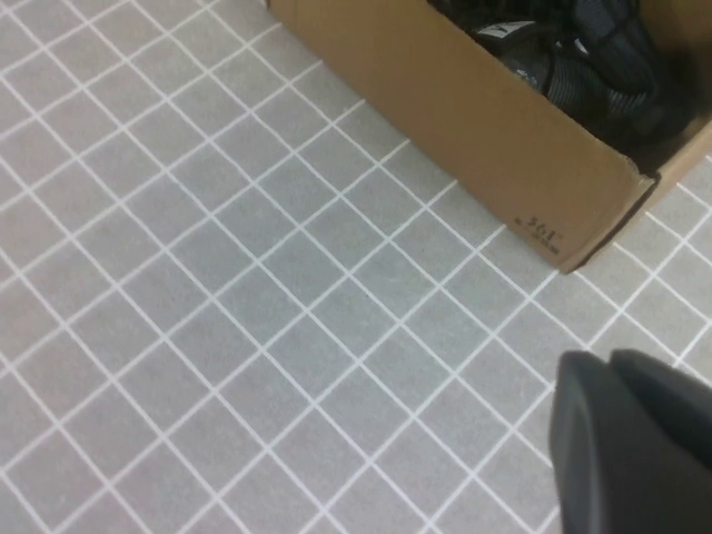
Input: Range to point (233, 385) in centimeters? A rough figure will do. Use a full sentence.
Output: Looking through the camera, point (233, 385) is about 42 cm away.
Input: For this image, determine the depth of point (137, 295). Measure in centimeters. A rough figure will do. Use a full sentence.
Output: Point (137, 295) appears at a camera distance of 44 cm.
Input: For this image, determine the depth of point (268, 471). Measure in centimeters. A rough figure will do. Use a full sentence.
Output: The camera sees point (268, 471) at a depth of 40 cm.
